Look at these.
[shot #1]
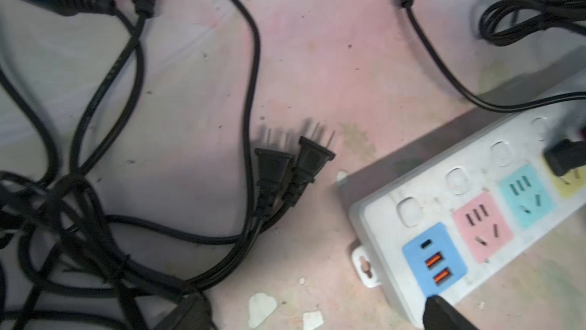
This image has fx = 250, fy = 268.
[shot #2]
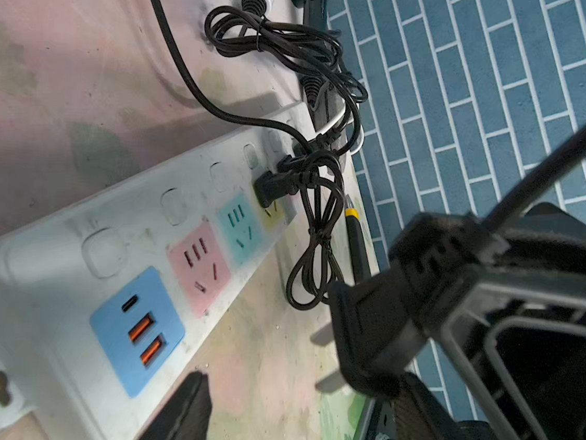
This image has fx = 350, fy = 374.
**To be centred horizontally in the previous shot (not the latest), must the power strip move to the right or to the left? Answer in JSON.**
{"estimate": "left"}

